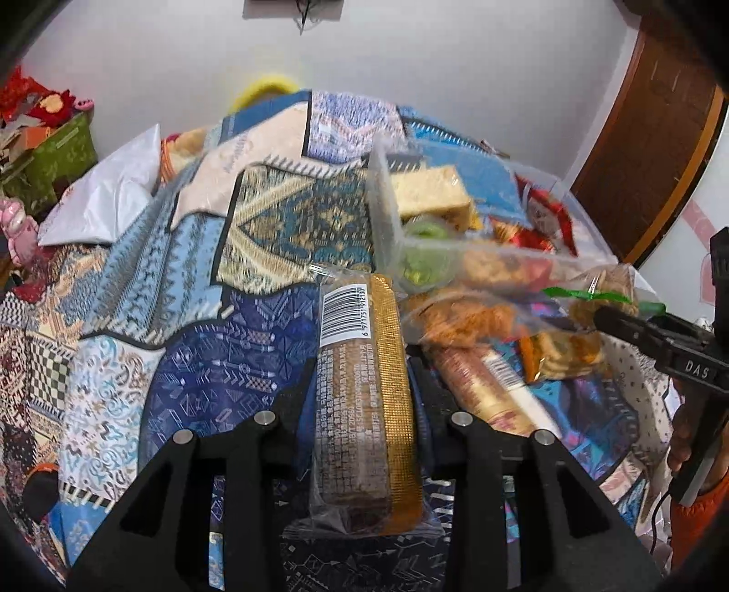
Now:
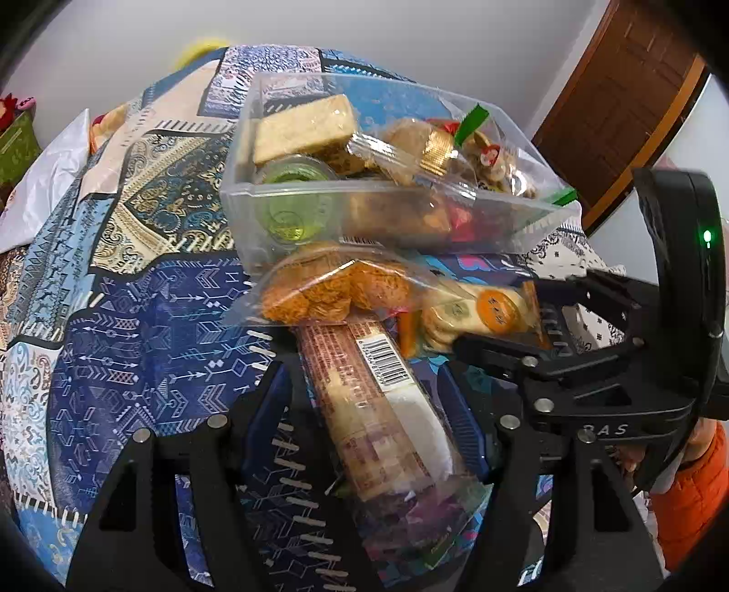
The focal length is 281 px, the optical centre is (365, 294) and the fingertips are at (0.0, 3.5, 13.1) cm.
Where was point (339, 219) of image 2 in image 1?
[456, 269]
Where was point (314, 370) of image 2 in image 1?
[457, 377]
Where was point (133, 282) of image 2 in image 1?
[262, 300]
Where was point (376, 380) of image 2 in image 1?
[500, 383]
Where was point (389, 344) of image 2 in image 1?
[504, 360]
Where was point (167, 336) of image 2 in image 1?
[314, 351]
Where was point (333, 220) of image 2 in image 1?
[452, 270]
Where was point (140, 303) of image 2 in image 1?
[275, 321]
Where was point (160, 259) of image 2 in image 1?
[297, 284]
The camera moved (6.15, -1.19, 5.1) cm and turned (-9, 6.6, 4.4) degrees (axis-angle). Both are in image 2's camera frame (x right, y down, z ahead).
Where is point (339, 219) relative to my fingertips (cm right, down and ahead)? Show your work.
In image 1: (456, 269)
Lens distortion: too large to triangulate
Depth ≈ 14.5 cm
Right of the camera = (x − centre x) × depth ÷ focal length = (339 − 365) × 14.5 ÷ 281 = -1.3 cm
Down from the camera = (y − centre y) × depth ÷ focal length = (219 − 294) × 14.5 ÷ 281 = -3.9 cm
From the fingertips = (right, down, depth) − fingertips = (-1.3, -3.9, 14.5) − (0.0, 3.5, 13.1) = (-1.3, -7.4, 1.4) cm
Would closing now pinch that exact spot? no
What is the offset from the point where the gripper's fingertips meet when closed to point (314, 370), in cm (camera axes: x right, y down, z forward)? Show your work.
In image 1: (457, 377)
Lens distortion: too large to triangulate
Depth ≈ 11.7 cm
Right of the camera ≈ -2.2 cm
Down from the camera ≈ 3.3 cm
From the fingertips = (right, down, depth) − fingertips = (-2.2, 3.3, 11.7) − (0.0, 3.5, 13.1) = (-2.2, -0.2, -1.4) cm
Would closing now pinch that exact spot? maybe
